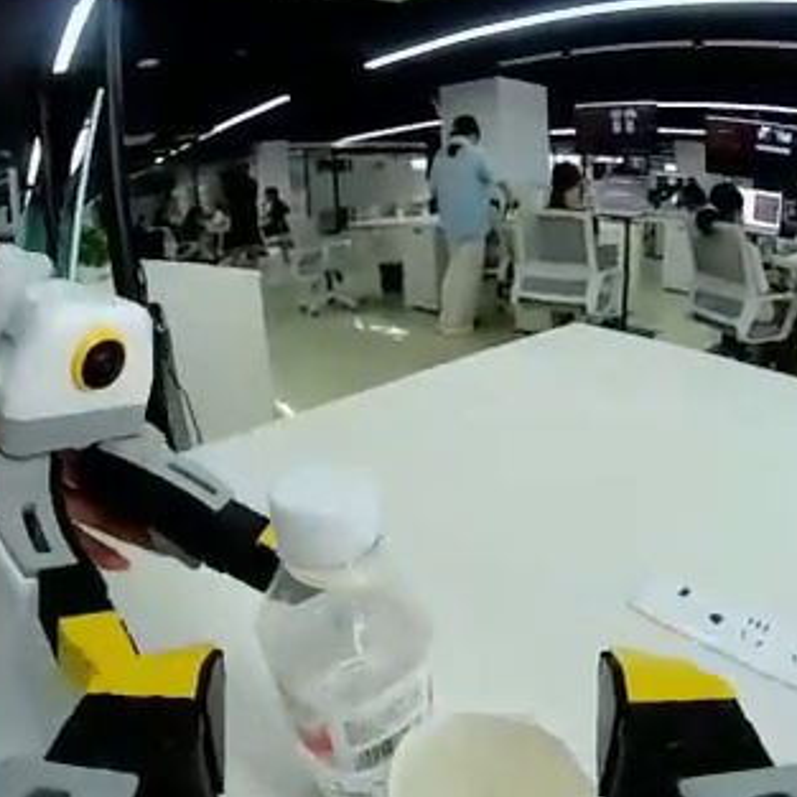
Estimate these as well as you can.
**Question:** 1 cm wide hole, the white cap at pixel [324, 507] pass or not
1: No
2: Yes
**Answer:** 1

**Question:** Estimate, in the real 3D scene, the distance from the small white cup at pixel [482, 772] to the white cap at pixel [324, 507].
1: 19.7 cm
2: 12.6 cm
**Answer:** 2

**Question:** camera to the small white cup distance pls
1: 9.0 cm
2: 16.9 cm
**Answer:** 2

